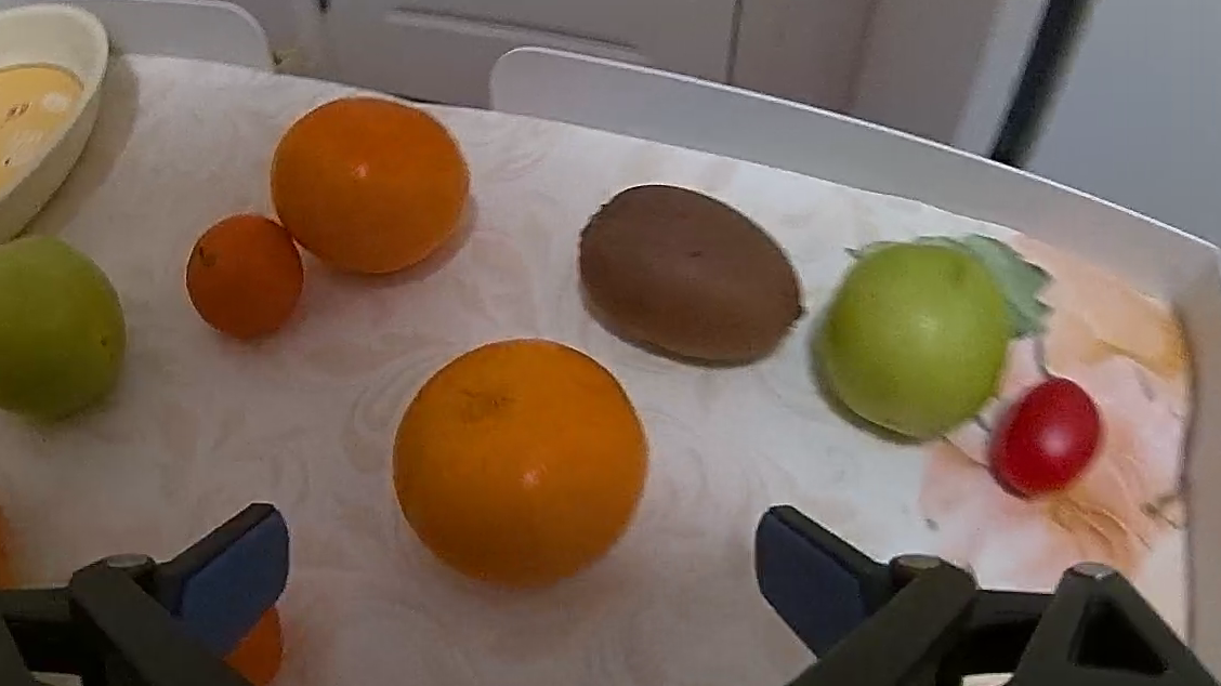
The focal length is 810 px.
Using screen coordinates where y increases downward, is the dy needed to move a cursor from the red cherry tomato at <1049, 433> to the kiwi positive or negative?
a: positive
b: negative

b

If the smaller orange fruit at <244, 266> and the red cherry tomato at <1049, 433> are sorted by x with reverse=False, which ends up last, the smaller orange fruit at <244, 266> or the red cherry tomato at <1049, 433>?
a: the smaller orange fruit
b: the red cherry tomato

b

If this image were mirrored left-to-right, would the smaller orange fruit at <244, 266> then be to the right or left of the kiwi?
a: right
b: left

a

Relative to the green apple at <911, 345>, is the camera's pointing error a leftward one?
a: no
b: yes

b

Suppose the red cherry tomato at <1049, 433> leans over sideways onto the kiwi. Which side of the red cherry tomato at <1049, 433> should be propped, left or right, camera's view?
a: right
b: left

b

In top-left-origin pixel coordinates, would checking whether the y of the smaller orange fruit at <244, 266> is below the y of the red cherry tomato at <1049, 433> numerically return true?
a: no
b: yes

b

